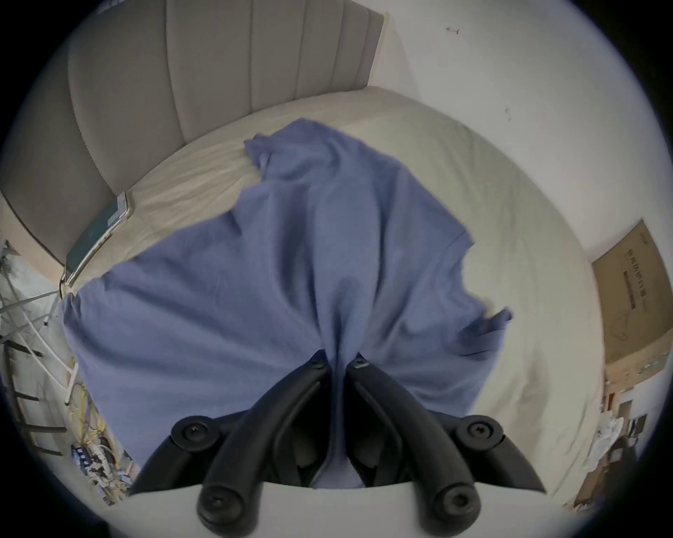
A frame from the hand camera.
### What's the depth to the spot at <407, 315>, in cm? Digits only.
16.1

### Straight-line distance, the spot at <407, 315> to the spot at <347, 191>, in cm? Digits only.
14.5

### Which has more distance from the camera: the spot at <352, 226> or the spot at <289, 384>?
spot at <352, 226>

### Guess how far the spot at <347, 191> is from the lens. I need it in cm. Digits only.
21.2

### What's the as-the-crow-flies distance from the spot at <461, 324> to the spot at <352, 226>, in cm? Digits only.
14.5

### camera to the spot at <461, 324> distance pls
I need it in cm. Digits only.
16.8

